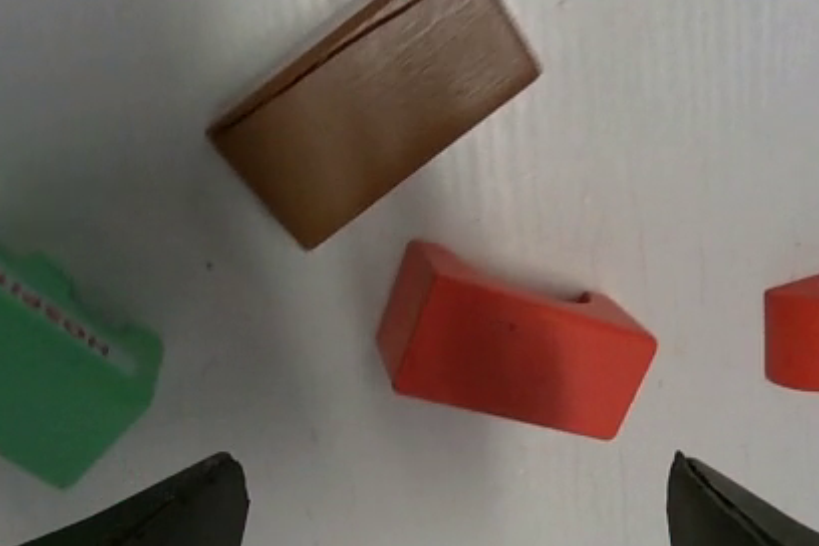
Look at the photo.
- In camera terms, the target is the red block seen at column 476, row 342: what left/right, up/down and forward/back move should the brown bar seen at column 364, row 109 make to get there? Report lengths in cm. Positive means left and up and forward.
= [-2.1, -4.3, 3.0]
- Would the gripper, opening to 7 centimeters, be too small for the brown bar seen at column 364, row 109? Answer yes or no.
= no
